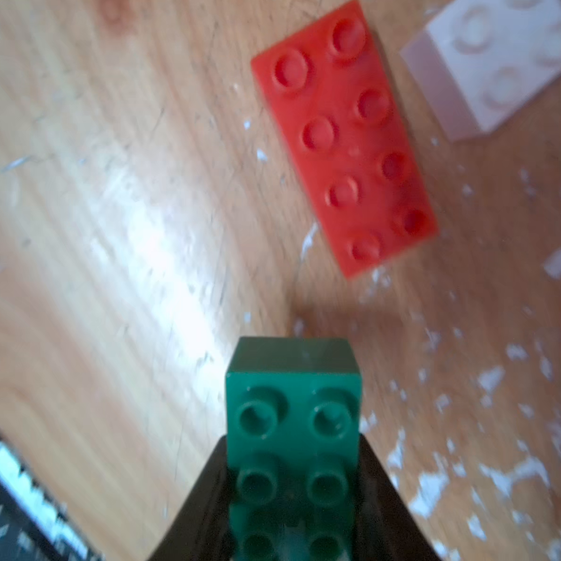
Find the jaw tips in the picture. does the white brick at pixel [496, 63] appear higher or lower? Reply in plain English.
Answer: In the picture, the white brick at pixel [496, 63] appears higher than the jaw tips.
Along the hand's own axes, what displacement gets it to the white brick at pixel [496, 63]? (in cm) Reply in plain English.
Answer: 5.3 cm to the right, 9.6 cm up and 3.6 cm forward, gripper frame.
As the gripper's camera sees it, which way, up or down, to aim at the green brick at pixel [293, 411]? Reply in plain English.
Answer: It has to go up to point at the green brick at pixel [293, 411].
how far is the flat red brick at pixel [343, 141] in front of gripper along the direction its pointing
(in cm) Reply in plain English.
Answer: Roughly 2.9 cm.
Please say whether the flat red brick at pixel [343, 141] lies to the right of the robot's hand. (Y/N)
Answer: Y
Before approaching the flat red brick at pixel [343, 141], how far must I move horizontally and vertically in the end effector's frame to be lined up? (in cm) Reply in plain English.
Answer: In the gripper frame, pointing the fingers straight at the flat red brick at pixel [343, 141] calls for a shift of 1.3 cm to the right and 7.9 cm up.
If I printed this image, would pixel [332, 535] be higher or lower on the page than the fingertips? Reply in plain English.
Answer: In the image, pixel [332, 535] appears lower than the fingertips.
